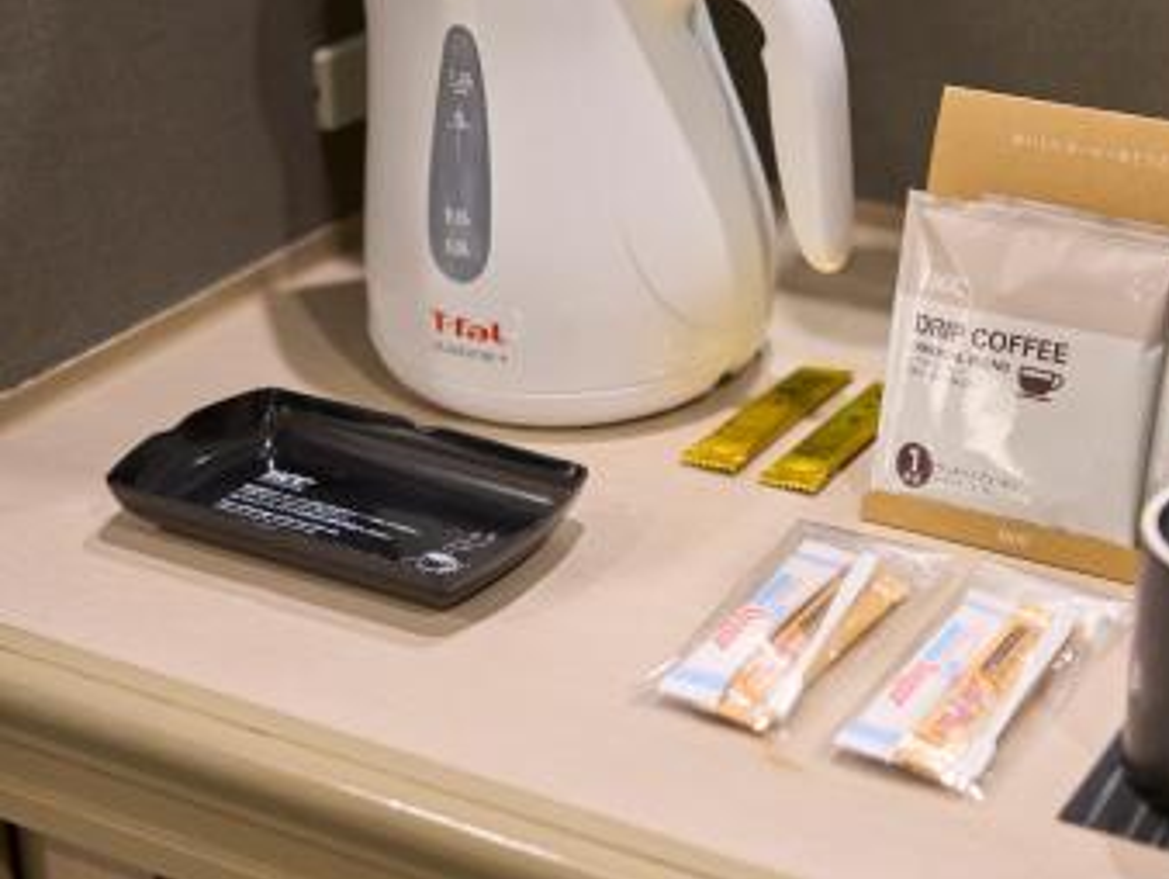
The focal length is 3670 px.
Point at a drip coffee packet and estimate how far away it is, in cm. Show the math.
Pixel: (1025, 365)
Edge pixels: (1022, 205), (1028, 520)
Apparent size = √((1028 − 1022)² + (520 − 205)²) = 315 px
Actual size ≈ 10.3 cm
Depth = focal length × actual size ÷ apparent size = 3670 × 10.3 ÷ 315 = 120.0 cm
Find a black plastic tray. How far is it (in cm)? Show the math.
Pixel: (347, 493)
Edge pixels: (115, 465), (558, 520)
Apparent size = √((558 − 115)² + (520 − 465)²) = 446 px
Actual size ≈ 15.0 cm
Depth = focal length × actual size ÷ apparent size = 3670 × 15.0 ÷ 446 = 123.4 cm
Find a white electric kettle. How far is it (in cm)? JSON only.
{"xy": [575, 112], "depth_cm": 123.5}
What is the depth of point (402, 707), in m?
1.130
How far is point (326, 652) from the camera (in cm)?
115.8
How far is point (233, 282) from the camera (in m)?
1.381
